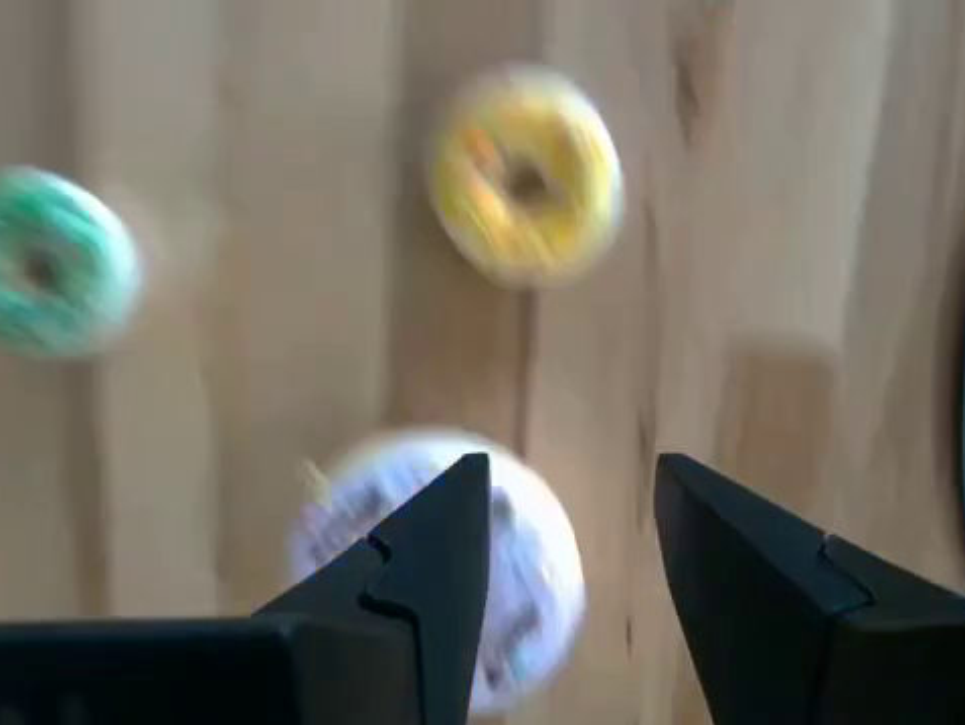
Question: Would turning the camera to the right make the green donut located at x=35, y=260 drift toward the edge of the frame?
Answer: yes

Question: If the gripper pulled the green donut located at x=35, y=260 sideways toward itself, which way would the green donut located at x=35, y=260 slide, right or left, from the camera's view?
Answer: right

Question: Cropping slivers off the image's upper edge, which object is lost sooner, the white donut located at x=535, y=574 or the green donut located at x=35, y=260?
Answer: the green donut

